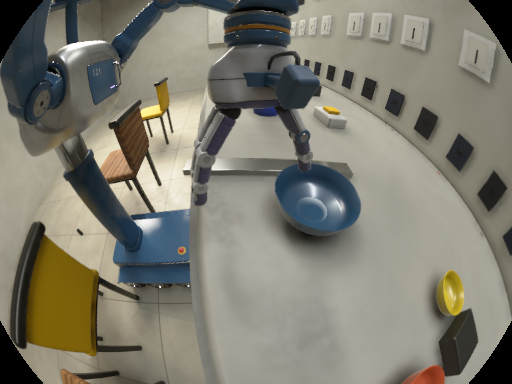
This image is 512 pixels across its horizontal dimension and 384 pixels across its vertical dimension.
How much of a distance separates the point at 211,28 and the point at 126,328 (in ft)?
18.62

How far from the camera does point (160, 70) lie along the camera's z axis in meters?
3.50

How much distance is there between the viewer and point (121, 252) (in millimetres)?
786

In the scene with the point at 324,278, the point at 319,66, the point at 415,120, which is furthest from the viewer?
the point at 319,66

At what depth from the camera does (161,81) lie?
5.038ft

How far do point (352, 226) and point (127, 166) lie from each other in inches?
53.45

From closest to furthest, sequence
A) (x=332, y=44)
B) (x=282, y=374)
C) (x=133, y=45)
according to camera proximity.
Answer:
(x=282, y=374) < (x=133, y=45) < (x=332, y=44)

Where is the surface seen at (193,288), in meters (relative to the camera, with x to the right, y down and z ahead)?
(-0.110, 0.169, 0.256)

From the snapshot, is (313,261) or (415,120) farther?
(415,120)

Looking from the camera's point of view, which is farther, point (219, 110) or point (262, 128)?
point (262, 128)

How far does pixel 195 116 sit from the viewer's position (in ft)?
9.16

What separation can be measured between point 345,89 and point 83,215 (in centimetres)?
287.3

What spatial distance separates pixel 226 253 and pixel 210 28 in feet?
17.22

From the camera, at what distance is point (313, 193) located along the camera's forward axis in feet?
1.19

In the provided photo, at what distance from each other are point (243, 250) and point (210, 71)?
0.848 feet

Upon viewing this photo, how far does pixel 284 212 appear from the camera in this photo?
27.6 cm

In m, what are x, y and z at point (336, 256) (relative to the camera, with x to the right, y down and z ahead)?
(0.145, 0.116, 0.273)

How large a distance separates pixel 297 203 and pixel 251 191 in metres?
0.10

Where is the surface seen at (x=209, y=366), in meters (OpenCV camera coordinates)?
(-0.072, 0.271, 0.162)

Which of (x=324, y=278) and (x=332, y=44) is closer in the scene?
(x=324, y=278)

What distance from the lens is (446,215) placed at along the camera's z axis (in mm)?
333

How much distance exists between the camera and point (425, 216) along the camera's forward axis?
1.093 ft

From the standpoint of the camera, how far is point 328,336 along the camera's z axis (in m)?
0.18
